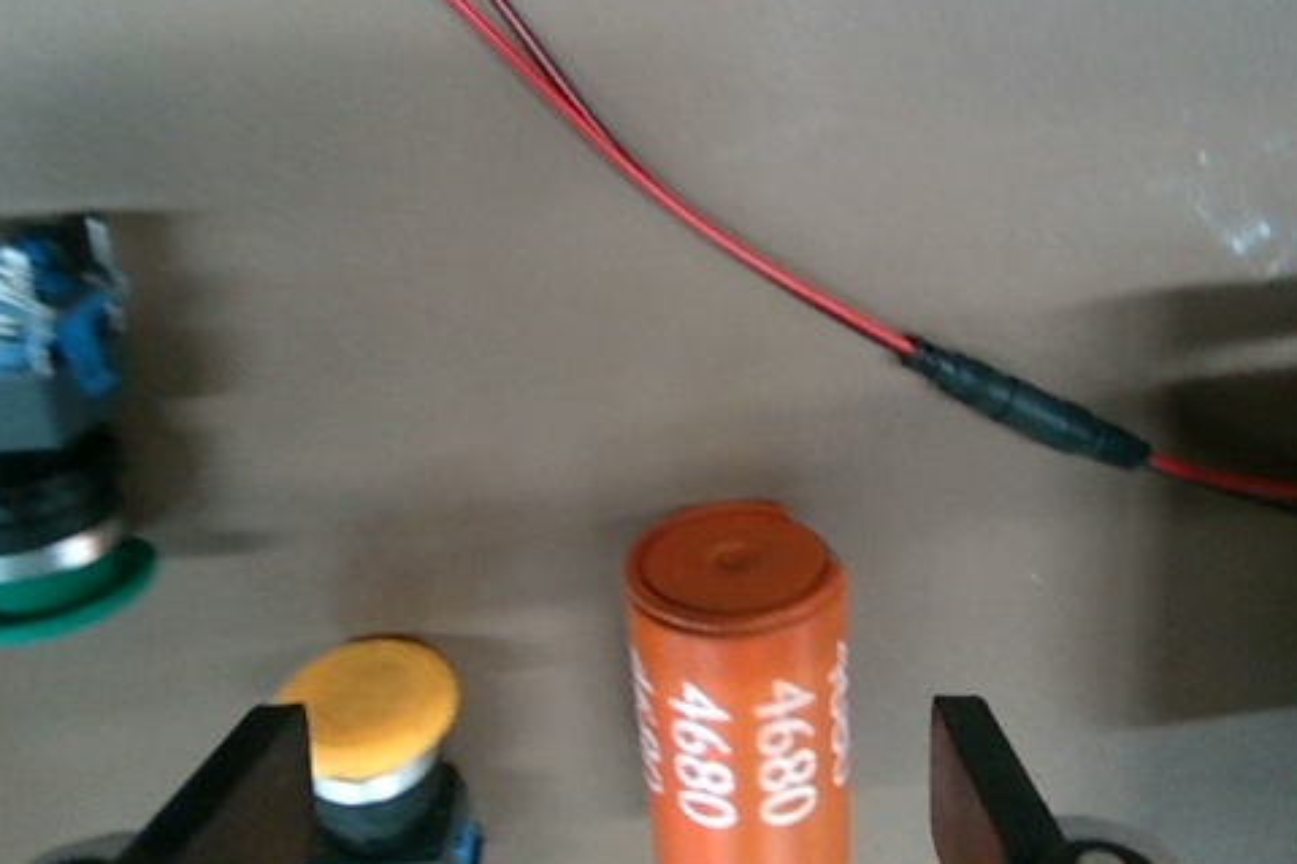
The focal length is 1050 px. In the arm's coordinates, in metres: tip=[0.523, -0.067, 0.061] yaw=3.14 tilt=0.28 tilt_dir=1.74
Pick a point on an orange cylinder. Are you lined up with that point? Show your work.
Orange cylinder: pixel (735, 597)
Where the gripper would land: (630, 489)
Error right in the picture ≈ 0.021 m
Error up in the picture ≈ -0.006 m
Picture right, in the arm's axes = (cos(yaw), sin(yaw)) = (cos(3.14), sin(3.14)) = (-1.000, 0.002)
Picture up, in the arm's axes = (-sin(yaw), cos(yaw)) = (-0.002, -1.000)
Move = error right * picture right + error up * picture up = 0.021 * (-1.000, 0.002) + (-0.006) * (-0.002, -1.000) = (-0.021, 0.006) m
Target = tip + move = (0.523, -0.067) + (-0.021, 0.006) = (0.502, -0.061) m
Distance to move = sqrt((-0.021)^2 + 0.006^2) = 0.022 m
Lined up (within 0.02 m)? 0.022 >= 0.02, so no
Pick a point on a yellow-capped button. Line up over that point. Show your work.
Yellow-capped button: pixel (380, 700)
Where the gripper would land: (630, 489)
Error right in the picture ≈ -0.055 m
Error up in the picture ≈ -0.037 m
Picture right, in the arm's axes = (cos(yaw), sin(yaw)) = (cos(3.14), sin(3.14)) = (-1.000, 0.002)
Picture up, in the arm's axes = (-sin(yaw), cos(yaw)) = (-0.002, -1.000)
Move = error right * picture right + error up * picture up = -0.055 * (-1.000, 0.002) + (-0.037) * (-0.002, -1.000) = (0.055, 0.037) m
Target = tip + move = (0.523, -0.067) + (0.055, 0.037) = (0.578, -0.030) m
Distance to move = sqrt(0.055^2 + 0.037^2) = 0.066 m
Lined up before moving (within 0.02 m)? 0.066 >= 0.02, so no
